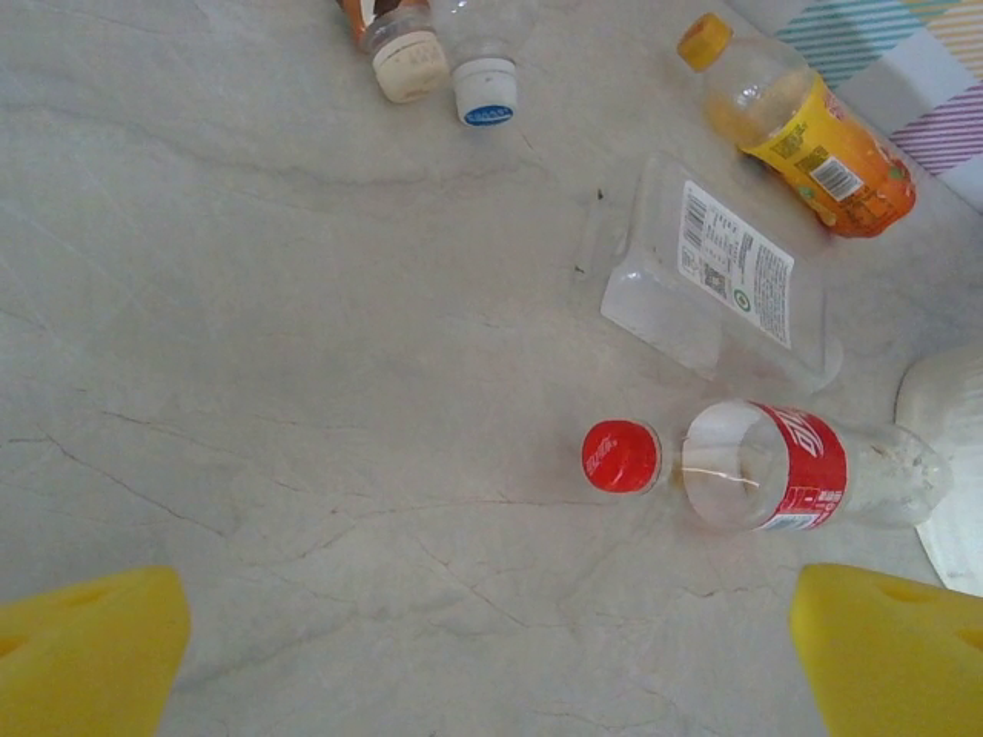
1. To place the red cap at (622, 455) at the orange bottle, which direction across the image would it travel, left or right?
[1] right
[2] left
[1]
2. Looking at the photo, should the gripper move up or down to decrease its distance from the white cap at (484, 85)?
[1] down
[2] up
[2]
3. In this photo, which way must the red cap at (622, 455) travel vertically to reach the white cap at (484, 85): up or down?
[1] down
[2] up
[2]
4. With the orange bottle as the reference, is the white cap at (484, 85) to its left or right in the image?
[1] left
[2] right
[1]
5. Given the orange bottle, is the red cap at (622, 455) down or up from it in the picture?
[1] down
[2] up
[1]
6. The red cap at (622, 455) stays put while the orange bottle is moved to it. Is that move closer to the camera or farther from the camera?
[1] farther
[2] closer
[2]
